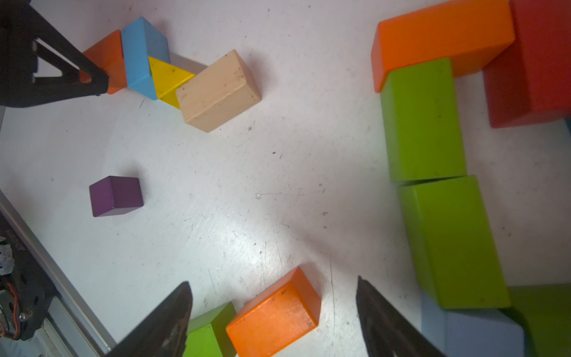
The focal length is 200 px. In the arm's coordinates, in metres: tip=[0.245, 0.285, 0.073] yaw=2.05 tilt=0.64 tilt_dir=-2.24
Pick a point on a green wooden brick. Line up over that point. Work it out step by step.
Green wooden brick: at (207, 333)
Spot straight below the gripper: (302, 256)
Gap right in the image ~ -0.065 m
Gap up in the image ~ -0.049 m
Image right, in the arm's axes = (cos(yaw), sin(yaw)) = (cos(2.05), sin(2.05)) = (-0.461, 0.887)
Image up, in the arm's axes = (-sin(yaw), cos(yaw)) = (-0.887, -0.461)
Move = gap right * image right + gap up * image up = -0.065 * (-0.461, 0.887) + (-0.049) * (-0.887, -0.461) = (0.073, -0.035) m
Goal = tip + move = (0.245, 0.285) + (0.073, -0.035) = (0.318, 0.250) m
Length of the move = sqrt(0.073**2 + (-0.035)**2) = 0.081 m
Lined up before moving (within 0.02 m)? 0.081 >= 0.02, so no
